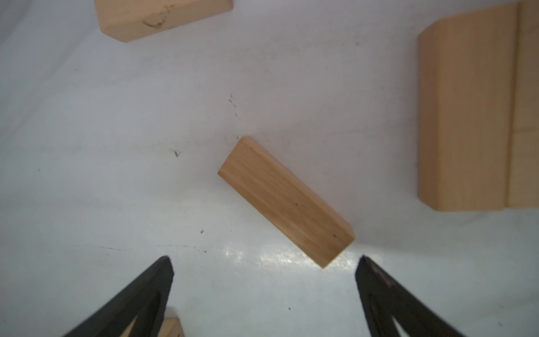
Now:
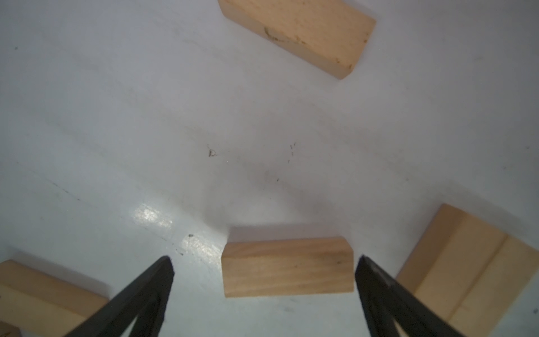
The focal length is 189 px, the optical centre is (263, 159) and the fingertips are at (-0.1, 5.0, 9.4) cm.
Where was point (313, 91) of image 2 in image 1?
[215, 40]
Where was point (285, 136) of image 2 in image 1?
[219, 95]
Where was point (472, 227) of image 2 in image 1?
[459, 31]
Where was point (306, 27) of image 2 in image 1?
out of view
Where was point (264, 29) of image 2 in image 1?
[145, 24]
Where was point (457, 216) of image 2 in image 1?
[434, 33]
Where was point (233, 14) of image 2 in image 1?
[124, 34]
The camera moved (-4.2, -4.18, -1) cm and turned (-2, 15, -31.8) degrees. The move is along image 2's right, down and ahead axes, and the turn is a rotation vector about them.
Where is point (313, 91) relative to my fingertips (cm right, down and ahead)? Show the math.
Match in image 1: (215, 40)
Lens distortion: small
With the camera's turn undone = (215, 40) rotated by (2, -15, 31.8) degrees = (240, 2)
Parallax in y = 2 - 91 = -89 px
Pixels from centre = 2 - 159 = -157 px
Depth = (focal length * move down - pixels from centre * move ahead) / parallax = (189 * (-4.18) - (-157) * (-1)) / (-89) = (-790.02 - 157) / (-89) = -947.02 / (-89) = 10.6 cm
Right of the camera: about 2.8 cm
Down from the camera: about -3.6 cm
Offset = (right, down, depth) - fingertips = (2.8, -3.6, 10.6) - (-0.1, 5.0, 9.4) = (2.9, -8.6, 1.2) cm
Between the fingers? no
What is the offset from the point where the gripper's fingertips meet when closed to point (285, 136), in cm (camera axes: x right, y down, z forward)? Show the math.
Match in image 1: (219, 95)
Lens distortion: small
With the camera's turn undone = (219, 95) rotated by (2, -15, 31.8) degrees = (212, 54)
Parallax in y = 54 - 136 = -82 px
Pixels from centre = 54 - 159 = -105 px
Depth = (focal length * move down - pixels from centre * move ahead) / parallax = (189 * (-4.18) - (-105) * (-1)) / (-82) = (-790.02 - 105) / (-82) = -895.02 / (-82) = 10.9 cm
Right of the camera = (x - centre x) * depth / focal length = (285 - 263) * 10.9 / 189 = 1.3 cm
Down from the camera = (y - centre y) * depth / focal length = (136 - 159) * 10.9 / 189 = -1.3 cm
Offset = (right, down, depth) - fingertips = (1.3, -1.3, 10.9) - (-0.1, 5.0, 9.4) = (1.4, -6.3, 1.5) cm
Between the fingers? no
